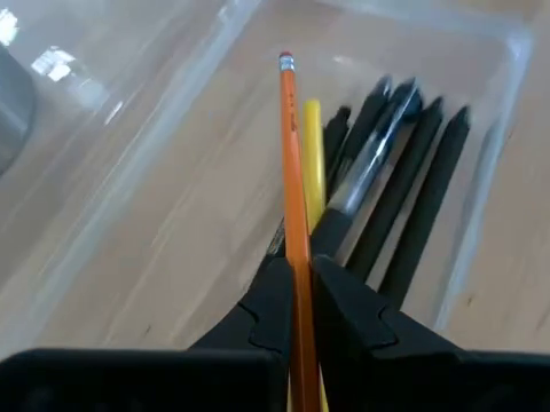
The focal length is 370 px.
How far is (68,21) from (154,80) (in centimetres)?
9.3

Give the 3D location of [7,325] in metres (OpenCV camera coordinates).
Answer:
(-0.118, 0.053, 0.154)

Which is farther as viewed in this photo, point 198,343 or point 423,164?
point 423,164

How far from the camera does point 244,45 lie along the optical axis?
216 mm

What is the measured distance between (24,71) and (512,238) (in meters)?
0.273

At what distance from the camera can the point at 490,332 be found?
0.460 ft

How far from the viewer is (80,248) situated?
167mm

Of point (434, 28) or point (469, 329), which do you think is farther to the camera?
point (434, 28)

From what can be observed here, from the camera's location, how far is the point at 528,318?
0.464 ft

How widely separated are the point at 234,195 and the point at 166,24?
0.437 feet

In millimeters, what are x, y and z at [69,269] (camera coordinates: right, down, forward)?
(-95, 29, 163)

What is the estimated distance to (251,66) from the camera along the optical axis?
0.208m

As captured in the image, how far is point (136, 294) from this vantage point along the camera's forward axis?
15.6 centimetres

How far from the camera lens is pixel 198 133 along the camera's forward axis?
19.1 cm

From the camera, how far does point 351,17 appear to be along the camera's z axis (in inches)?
8.59

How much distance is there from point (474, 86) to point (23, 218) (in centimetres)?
23.5

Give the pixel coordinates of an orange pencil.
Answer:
[292,172]

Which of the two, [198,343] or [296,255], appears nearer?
[198,343]
